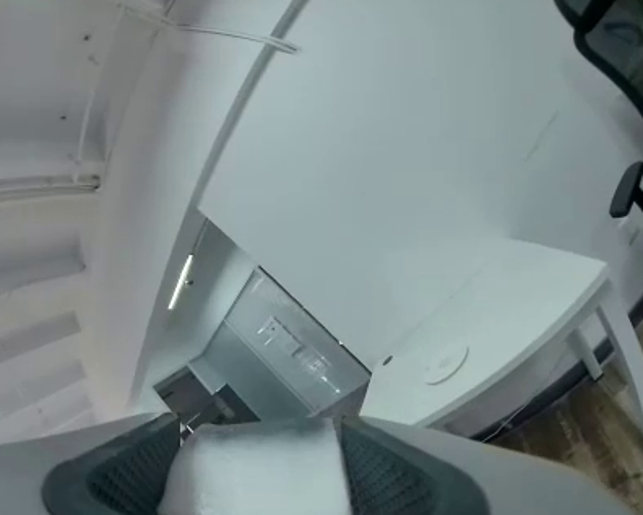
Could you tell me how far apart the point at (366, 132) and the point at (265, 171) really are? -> 21.1 in
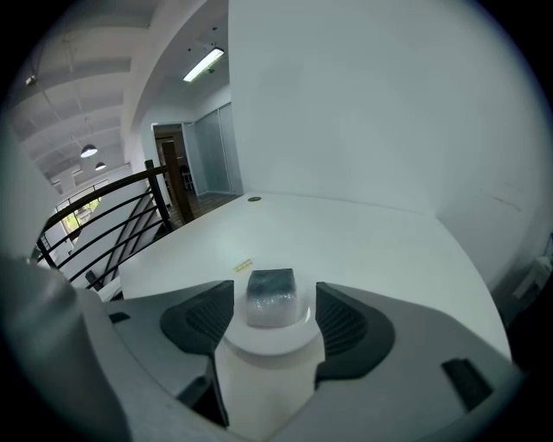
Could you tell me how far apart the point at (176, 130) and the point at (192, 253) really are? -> 193.9 in
